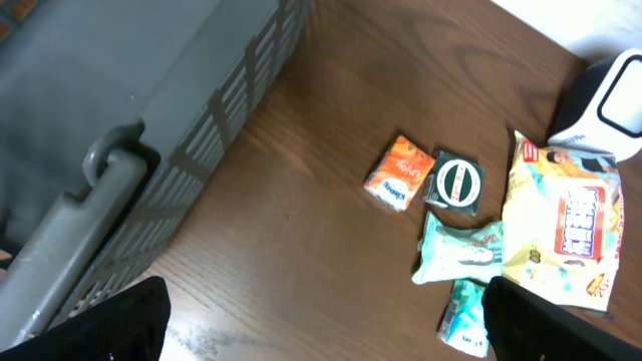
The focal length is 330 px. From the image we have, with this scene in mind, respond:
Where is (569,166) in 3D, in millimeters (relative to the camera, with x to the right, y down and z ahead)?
(282, -16, 370)

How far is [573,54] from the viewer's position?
0.471 m

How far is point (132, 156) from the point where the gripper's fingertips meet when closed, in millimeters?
69

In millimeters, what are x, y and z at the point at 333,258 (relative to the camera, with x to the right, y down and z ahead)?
(12, 89, 377)

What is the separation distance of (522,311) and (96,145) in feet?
0.389

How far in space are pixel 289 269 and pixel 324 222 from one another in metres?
0.066

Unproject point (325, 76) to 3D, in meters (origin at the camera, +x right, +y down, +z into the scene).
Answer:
(0.003, -0.129, 0.404)

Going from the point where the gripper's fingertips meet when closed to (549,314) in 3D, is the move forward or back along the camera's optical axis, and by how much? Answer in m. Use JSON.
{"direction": "back", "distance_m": 0.027}

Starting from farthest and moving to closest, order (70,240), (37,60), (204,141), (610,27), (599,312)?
(610,27)
(599,312)
(37,60)
(204,141)
(70,240)

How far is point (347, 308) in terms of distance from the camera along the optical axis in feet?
1.222

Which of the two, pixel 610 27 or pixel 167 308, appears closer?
pixel 167 308

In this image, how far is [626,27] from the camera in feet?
1.333

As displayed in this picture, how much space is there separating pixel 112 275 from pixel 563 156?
452 mm

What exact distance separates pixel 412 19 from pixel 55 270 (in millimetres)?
464

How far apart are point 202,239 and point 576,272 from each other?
41.5cm

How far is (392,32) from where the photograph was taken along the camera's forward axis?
0.427 m

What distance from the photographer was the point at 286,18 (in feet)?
0.729

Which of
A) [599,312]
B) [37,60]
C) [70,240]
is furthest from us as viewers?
[599,312]

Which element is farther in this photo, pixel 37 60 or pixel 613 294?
pixel 613 294

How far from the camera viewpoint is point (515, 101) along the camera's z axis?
44.4 cm

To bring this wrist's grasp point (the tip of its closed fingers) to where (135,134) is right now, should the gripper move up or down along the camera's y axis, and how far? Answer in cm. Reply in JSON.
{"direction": "up", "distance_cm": 4.8}

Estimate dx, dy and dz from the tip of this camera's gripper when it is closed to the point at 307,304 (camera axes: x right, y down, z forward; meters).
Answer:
(-0.017, 0.105, 0.271)

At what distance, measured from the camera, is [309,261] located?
372 mm

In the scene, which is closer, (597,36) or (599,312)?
(599,312)

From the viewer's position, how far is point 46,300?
8.7 cm

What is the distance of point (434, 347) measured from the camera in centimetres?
38.3

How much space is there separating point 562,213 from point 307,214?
0.297 m
